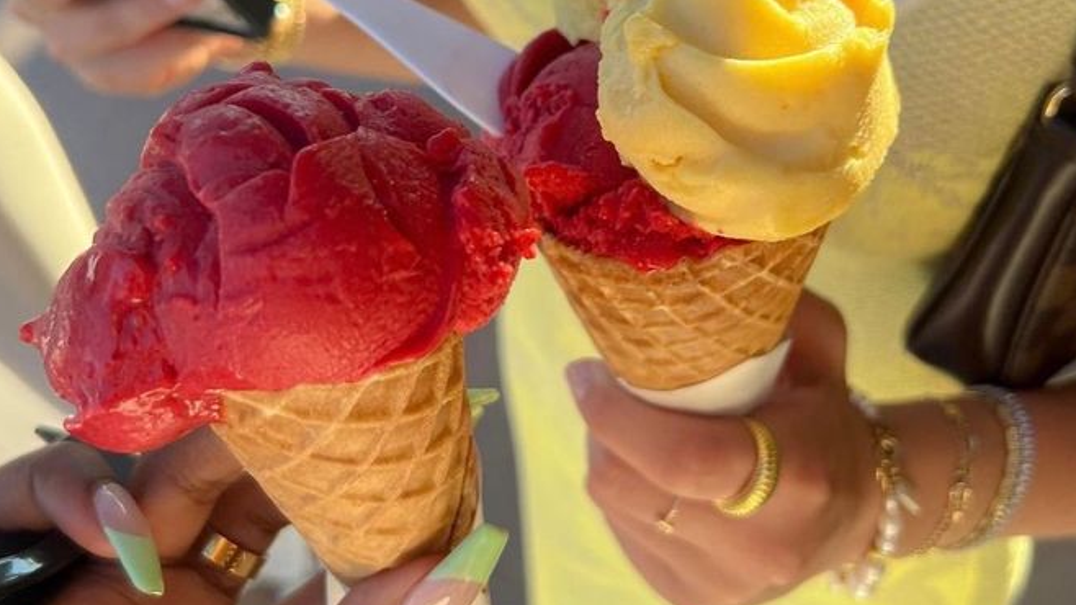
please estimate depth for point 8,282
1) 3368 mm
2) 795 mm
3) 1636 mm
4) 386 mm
4)
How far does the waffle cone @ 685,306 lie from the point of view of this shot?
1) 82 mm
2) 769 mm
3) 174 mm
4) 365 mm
4)
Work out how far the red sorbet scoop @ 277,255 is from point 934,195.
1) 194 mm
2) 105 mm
1)
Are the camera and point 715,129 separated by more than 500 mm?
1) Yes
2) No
2)
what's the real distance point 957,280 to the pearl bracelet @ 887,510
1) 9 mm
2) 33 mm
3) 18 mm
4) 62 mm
4)
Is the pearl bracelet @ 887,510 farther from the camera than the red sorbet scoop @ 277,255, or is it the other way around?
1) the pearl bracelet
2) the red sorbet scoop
1)
